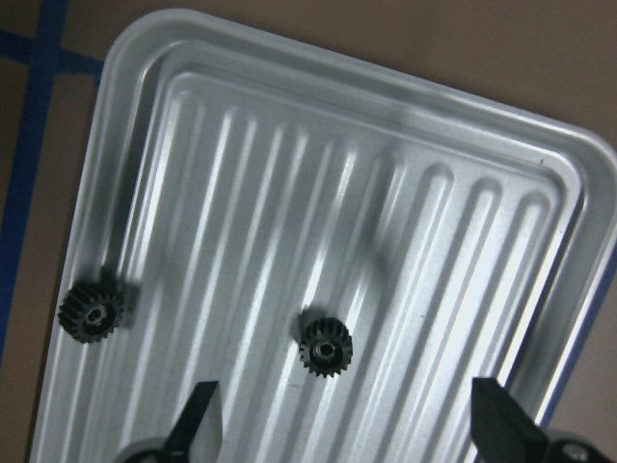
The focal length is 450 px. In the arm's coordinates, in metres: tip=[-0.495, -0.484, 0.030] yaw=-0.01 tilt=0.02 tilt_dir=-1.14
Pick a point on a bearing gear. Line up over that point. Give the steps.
Bearing gear: at (326, 351)
Going straight down, the gripper lands at: (339, 369)
Gap right in the picture ≈ -0.005 m
Gap up in the picture ≈ 0.006 m
Picture right, in the arm's axes = (cos(yaw), sin(yaw)) = (cos(-0.01), sin(-0.01)) = (1.000, -0.010)
Picture up, in the arm's axes = (-sin(yaw), cos(yaw)) = (0.010, 1.000)
Move = gap right × picture right + gap up × picture up = -0.005 × (1.000, -0.010) + 0.006 × (0.010, 1.000) = (-0.005, 0.006) m
New position = tip + move = (-0.495, -0.484) + (-0.005, 0.006) = (-0.500, -0.478) m
Distance to move = √((-0.005)² + 0.006²) = 0.008 m
Lined up before moving (within 0.02 m)? 0.008 < 0.02, so yes
